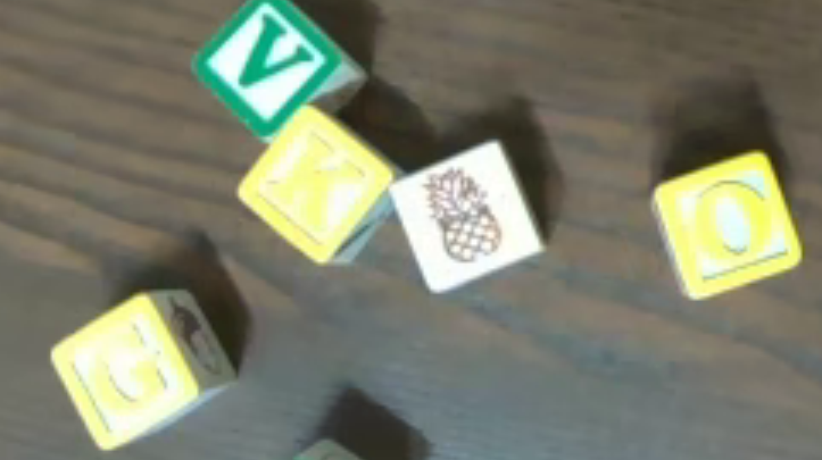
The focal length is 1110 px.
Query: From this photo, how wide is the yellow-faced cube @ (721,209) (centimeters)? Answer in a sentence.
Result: The yellow-faced cube @ (721,209) is roughly 3.1 centimeters across.
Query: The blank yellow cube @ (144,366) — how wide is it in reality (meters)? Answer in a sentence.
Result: The breadth of the blank yellow cube @ (144,366) is about 0.038 meters.
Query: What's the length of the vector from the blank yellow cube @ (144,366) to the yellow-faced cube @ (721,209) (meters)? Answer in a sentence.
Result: Measured point to point, the blank yellow cube @ (144,366) and the yellow-faced cube @ (721,209) are 0.150 meters apart.
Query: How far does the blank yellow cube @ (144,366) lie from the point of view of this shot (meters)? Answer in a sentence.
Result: In camera coordinates, the blank yellow cube @ (144,366) has a depth of 0.280 meters.
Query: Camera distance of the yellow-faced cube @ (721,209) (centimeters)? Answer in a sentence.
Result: The yellow-faced cube @ (721,209) sits 27.5 centimeters from the camera.
